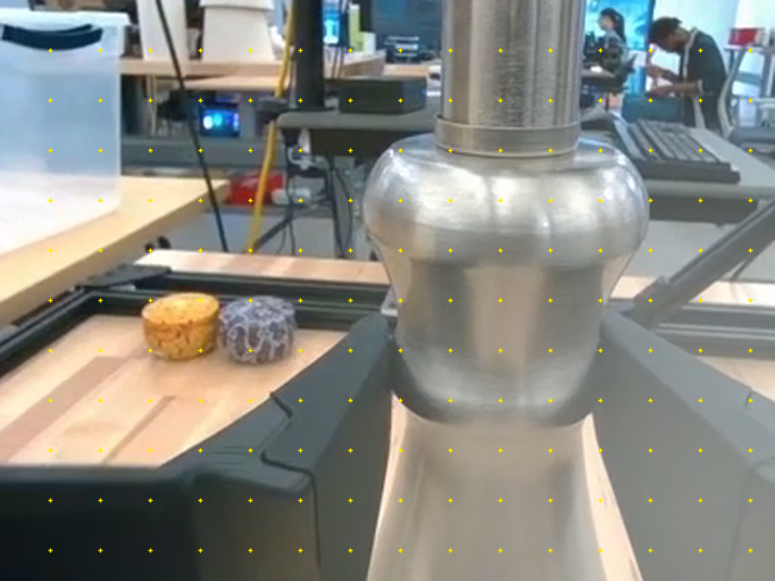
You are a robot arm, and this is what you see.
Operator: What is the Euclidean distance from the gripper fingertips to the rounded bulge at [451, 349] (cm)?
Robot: 2.3 centimetres.
